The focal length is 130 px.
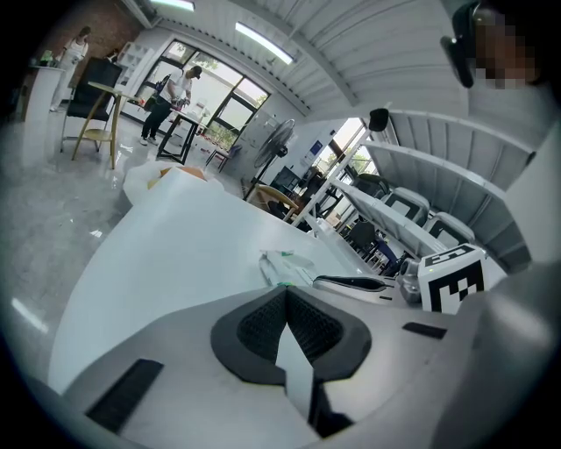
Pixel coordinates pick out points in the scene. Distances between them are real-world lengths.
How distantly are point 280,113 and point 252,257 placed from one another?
419.8cm

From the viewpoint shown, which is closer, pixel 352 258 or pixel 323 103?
pixel 352 258

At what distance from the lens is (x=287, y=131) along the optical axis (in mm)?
1380

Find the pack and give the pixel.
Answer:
[287,264]

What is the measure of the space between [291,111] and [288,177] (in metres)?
1.956

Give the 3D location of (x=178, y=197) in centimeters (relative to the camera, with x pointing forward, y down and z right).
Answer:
(22.0, -5.0, -20.7)

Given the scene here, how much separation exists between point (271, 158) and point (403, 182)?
1492 mm

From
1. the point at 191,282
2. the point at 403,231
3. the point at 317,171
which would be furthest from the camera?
the point at 317,171

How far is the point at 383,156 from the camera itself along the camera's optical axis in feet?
2.785

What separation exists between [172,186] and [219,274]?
221mm

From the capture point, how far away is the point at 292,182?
161.57 inches

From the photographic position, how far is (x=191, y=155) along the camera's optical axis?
250.1 cm

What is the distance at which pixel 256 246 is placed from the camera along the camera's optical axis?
27.5cm

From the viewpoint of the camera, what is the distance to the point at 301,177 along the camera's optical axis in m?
4.282

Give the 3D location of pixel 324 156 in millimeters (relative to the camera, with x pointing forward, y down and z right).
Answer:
(4382, -2413, 1511)

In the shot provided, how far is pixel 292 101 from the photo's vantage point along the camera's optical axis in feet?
9.515

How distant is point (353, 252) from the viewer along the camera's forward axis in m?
1.134

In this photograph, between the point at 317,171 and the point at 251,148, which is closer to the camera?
the point at 251,148
